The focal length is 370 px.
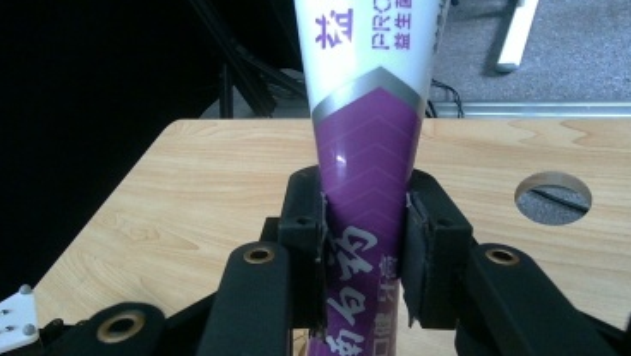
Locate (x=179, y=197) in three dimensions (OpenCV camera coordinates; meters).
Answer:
(-0.173, 0.025, 0.474)

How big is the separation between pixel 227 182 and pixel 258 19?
1.088m

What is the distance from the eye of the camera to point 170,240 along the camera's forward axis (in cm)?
42.8

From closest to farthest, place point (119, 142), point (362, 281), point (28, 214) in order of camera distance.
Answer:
point (362, 281)
point (28, 214)
point (119, 142)

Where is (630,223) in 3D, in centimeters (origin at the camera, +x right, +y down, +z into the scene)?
(21.1, 3.0, 24.4)

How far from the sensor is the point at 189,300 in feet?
1.179

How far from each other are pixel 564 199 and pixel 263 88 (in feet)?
4.669

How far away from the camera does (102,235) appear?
49.1cm

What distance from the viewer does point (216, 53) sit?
55.91 inches

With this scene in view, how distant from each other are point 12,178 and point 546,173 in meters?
1.066

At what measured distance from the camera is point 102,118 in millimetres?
1056

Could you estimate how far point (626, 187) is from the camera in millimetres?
260

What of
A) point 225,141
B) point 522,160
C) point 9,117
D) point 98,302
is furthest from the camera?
point 9,117

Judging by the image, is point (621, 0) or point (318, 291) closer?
point (318, 291)

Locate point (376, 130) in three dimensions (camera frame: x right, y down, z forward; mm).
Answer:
(13, -10, 81)

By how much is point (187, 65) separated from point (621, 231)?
1.349 m

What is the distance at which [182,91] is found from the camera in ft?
4.363

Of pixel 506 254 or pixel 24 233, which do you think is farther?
pixel 24 233

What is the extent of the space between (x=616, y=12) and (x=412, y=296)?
1.587 metres

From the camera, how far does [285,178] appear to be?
41.3cm

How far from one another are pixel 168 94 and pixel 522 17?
1279 mm

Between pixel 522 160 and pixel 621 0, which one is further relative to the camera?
pixel 621 0

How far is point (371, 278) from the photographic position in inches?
3.48
